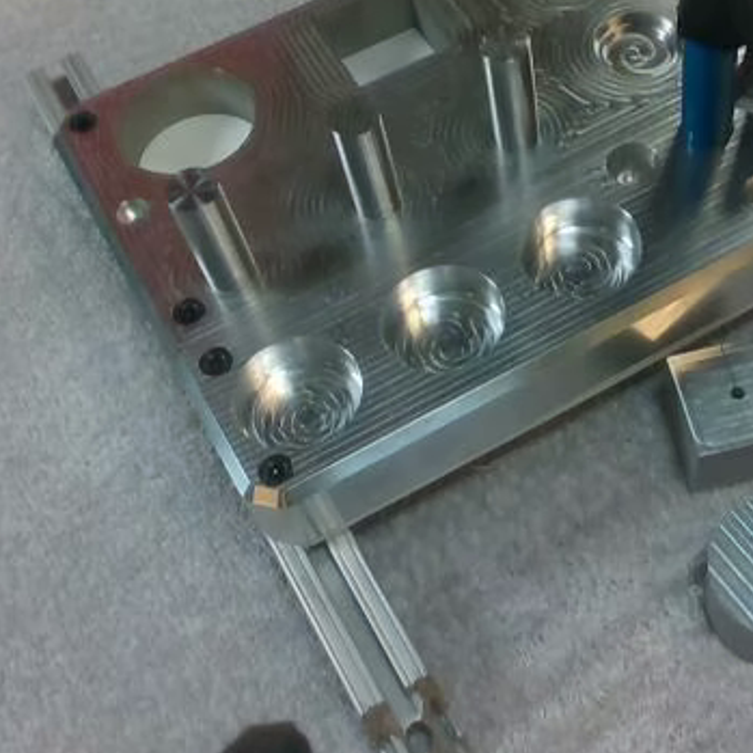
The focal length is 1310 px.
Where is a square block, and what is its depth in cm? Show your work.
Pixel: (743, 428)
Opposite edges: (723, 346), (752, 477)
Apparent span = √((752 - 723)² + (477 - 346)²) = 134 px
Real span ≈ 4.5 cm
Depth = focal length · real span / apparent span = 1310 · 4.5 / 134 = 44.0 cm
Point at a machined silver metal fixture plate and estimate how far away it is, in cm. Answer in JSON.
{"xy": [449, 242], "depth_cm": 43.9}
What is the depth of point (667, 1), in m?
0.489
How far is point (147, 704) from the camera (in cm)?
42.3
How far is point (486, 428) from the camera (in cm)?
42.9
